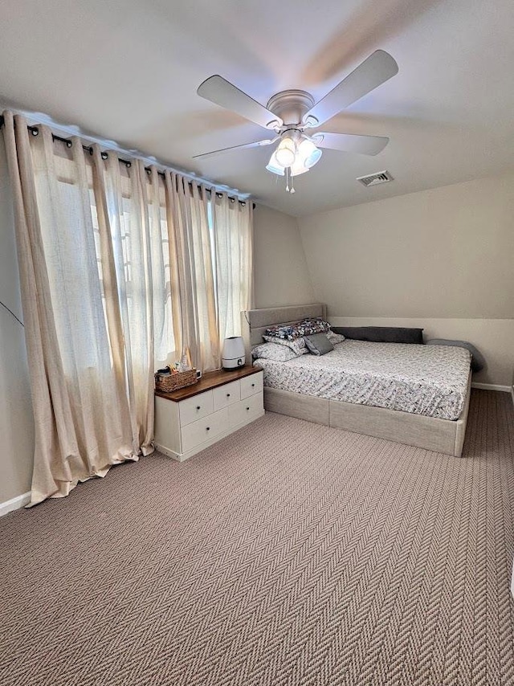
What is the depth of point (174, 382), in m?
2.67
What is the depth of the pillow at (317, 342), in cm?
367.2
